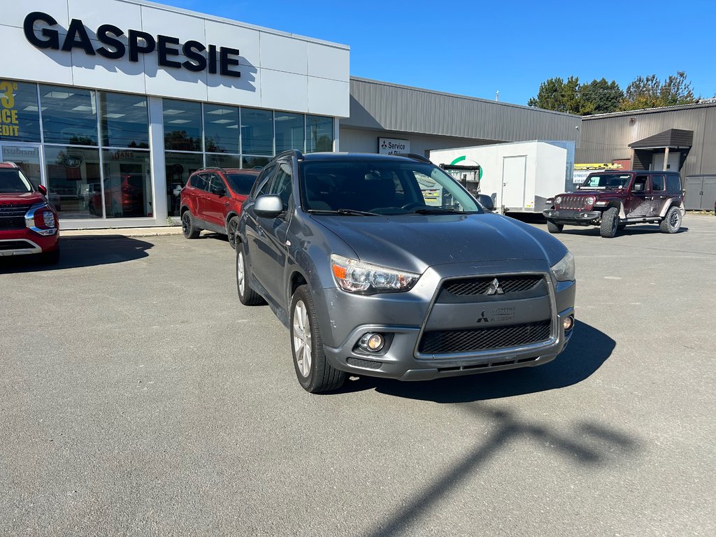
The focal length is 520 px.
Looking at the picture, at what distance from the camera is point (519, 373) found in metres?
4.25

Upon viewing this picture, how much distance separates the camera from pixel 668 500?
2.57 meters

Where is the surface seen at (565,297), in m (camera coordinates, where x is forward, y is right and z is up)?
(3.58, 1.42, -0.20)

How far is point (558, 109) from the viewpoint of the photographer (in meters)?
75.1

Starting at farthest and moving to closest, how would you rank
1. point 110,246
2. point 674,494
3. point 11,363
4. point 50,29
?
point 50,29
point 110,246
point 11,363
point 674,494

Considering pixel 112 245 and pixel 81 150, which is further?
pixel 81 150

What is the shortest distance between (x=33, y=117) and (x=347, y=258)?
15257 millimetres

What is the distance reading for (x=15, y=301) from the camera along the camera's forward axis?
6.56 m

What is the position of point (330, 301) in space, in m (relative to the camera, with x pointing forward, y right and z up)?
(3.34, -0.18, -0.21)

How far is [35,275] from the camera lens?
8.34 m

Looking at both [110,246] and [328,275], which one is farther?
[110,246]

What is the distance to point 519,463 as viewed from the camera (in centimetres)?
293

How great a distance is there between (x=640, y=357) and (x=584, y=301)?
87.7 inches

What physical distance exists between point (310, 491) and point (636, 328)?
4.40 meters

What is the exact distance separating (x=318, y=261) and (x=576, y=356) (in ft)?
8.63

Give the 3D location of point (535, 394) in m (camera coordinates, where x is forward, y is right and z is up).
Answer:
(3.86, 1.31, -0.93)

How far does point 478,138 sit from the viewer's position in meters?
30.6

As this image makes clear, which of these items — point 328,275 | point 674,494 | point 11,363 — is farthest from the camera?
point 11,363

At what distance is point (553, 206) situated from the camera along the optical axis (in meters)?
16.1

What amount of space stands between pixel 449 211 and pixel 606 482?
2.48 metres

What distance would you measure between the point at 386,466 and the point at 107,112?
16.1 m

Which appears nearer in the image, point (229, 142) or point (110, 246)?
point (110, 246)

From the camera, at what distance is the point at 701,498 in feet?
8.52
